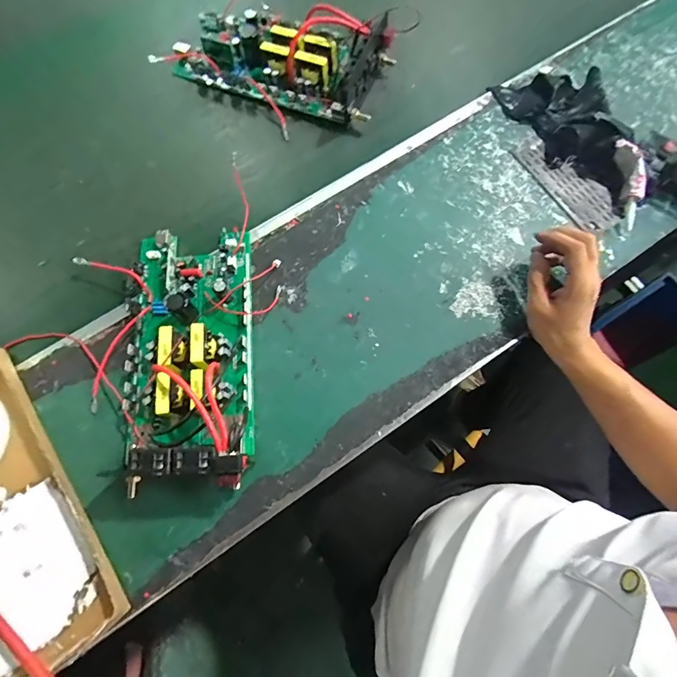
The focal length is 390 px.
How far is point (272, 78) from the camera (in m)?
0.484
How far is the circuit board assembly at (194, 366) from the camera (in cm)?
41.2
